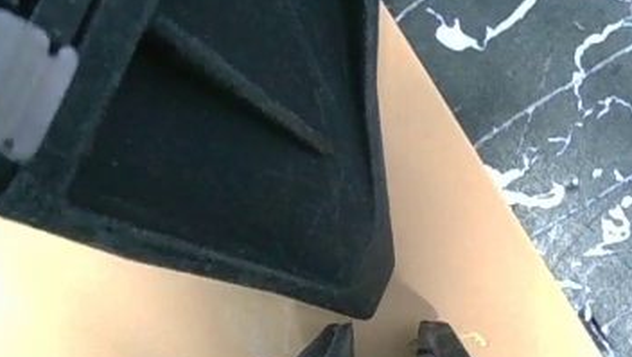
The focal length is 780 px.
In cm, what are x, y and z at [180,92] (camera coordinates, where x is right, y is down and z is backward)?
(-1.6, -1.0, -9.9)

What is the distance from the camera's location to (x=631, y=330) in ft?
0.478

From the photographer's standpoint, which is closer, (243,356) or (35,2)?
(35,2)

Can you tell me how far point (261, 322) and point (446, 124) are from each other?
0.052 m

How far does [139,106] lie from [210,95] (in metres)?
0.011

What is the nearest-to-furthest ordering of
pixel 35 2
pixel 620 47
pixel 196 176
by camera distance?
pixel 35 2 → pixel 196 176 → pixel 620 47

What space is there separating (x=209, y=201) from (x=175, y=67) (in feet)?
0.063

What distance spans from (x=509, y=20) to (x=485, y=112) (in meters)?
0.018

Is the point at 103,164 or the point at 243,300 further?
the point at 243,300

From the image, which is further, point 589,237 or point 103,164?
point 589,237

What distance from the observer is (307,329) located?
15.2cm

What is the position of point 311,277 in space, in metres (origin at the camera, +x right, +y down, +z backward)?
(0.000, 0.016, -0.125)

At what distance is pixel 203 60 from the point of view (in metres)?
0.092

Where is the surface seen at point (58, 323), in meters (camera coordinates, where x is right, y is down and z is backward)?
(-0.050, 0.029, -0.159)

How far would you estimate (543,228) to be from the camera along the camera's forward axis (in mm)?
148

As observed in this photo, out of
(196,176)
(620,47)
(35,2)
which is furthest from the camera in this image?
(620,47)

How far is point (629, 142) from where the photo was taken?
14.6 cm

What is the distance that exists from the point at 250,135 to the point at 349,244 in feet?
0.103

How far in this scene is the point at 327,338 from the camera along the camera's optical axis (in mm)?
131

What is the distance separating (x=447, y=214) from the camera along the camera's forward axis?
0.489 ft

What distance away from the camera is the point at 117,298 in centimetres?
15.7

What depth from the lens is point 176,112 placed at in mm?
99

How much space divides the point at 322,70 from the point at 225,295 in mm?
56
